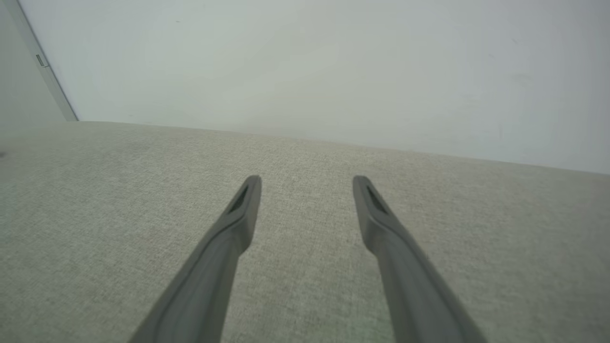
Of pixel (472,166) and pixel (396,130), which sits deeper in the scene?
pixel (396,130)
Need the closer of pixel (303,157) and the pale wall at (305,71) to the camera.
pixel (303,157)
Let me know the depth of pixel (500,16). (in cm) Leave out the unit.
33.4
